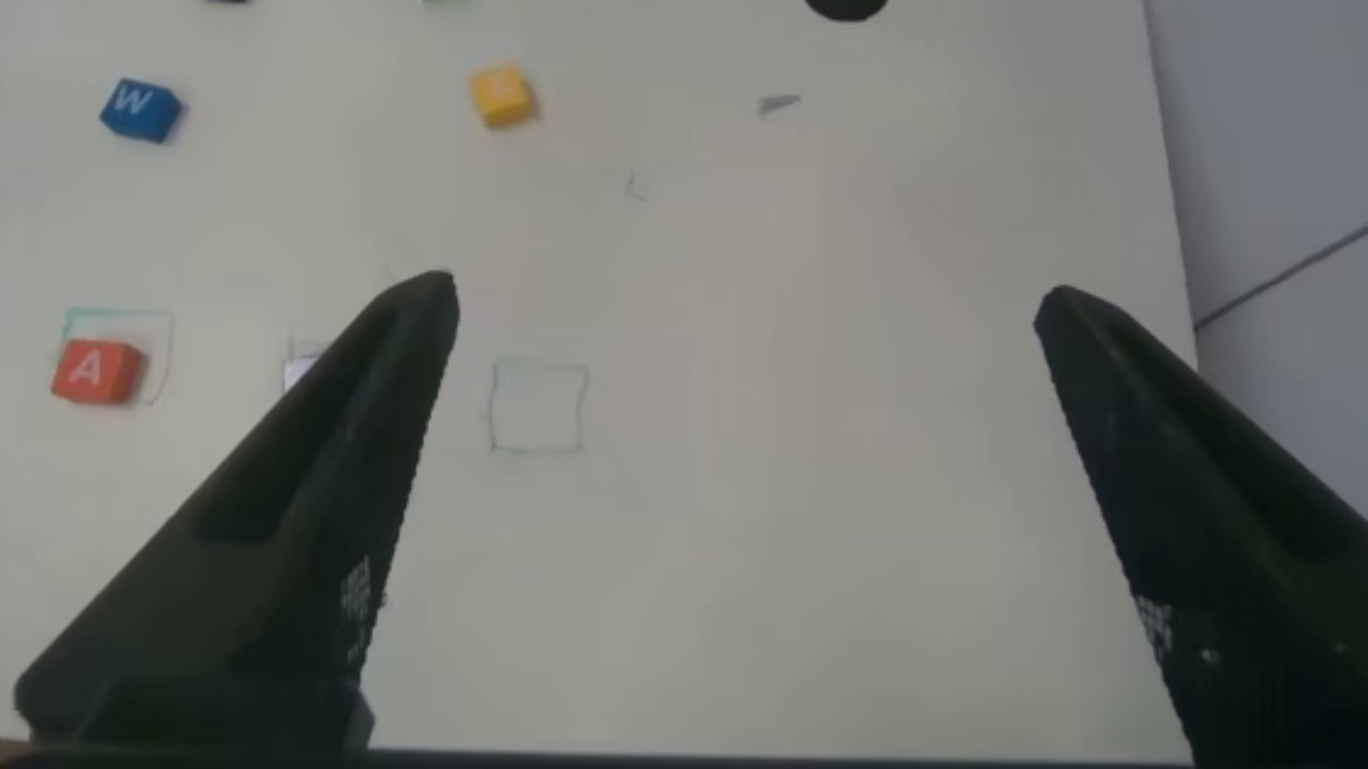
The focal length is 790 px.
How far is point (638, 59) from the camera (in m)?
0.491
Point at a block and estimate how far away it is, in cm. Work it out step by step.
Location: (98, 363)
Edges: (97, 341), (97, 402)
Size in the image = 402 - 341 = 61 px
Physical size ~ 3.2 cm
Depth = focal length * physical size / size in the image = 790 * 3.2 / 61 = 41.4 cm
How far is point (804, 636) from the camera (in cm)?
38.4
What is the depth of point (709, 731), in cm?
36.9
